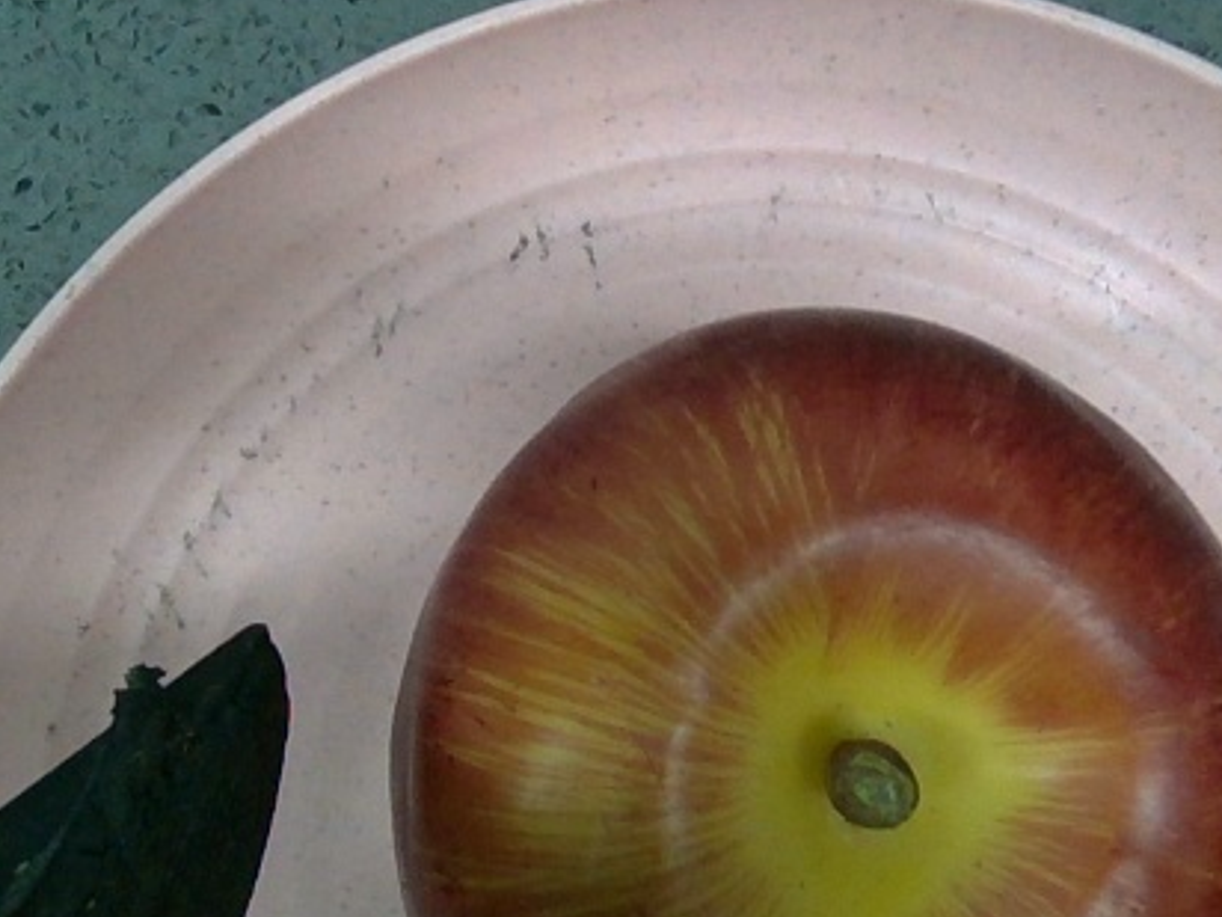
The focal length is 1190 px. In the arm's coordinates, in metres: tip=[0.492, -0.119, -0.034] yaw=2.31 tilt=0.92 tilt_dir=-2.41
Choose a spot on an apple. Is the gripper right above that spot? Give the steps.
Apple: at (843, 796)
Where the gripper would land: (780, 675)
Error right in the image ≈ 0.002 m
Error up in the image ≈ -0.011 m
Image right, in the arm's axes = (cos(yaw), sin(yaw)) = (cos(2.31), sin(2.31)) = (-0.674, 0.739)
Image up, in the arm's axes = (-sin(yaw), cos(yaw)) = (-0.739, -0.674)
Move = error right × image right + error up × image up = 0.002 × (-0.674, 0.739) + (-0.011) × (-0.739, -0.674) = (0.007, 0.009) m
Goal = tip + move = (0.492, -0.119) + (0.007, 0.009) = (0.499, -0.110) m
Distance to move = √(0.007² + 0.009²) = 0.011 m
Lined up (within 0.02 m)? 0.011 < 0.02, so yes
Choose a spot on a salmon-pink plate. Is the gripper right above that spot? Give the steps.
Salmon-pink plate: at (262, 411)
Where the gripper would land: (780, 675)
Error right in the image ≈ -0.061 m
Error up in the image ≈ 0.042 m
Image right, in the arm's axes = (cos(yaw), sin(yaw)) = (cos(2.31), sin(2.31)) = (-0.674, 0.739)
Image up, in the arm's axes = (-sin(yaw), cos(yaw)) = (-0.739, -0.674)
Move = error right × image right + error up × image up = -0.061 × (-0.674, 0.739) + 0.042 × (-0.739, -0.674) = (0.010, -0.073) m
Goal = tip + move = (0.492, -0.119) + (0.010, -0.073) = (0.502, -0.192) m
Distance to move = √(0.010² + (-0.073)²) = 0.074 m
Lined up (within 0.02 m)? 0.074 ≥ 0.02, so no
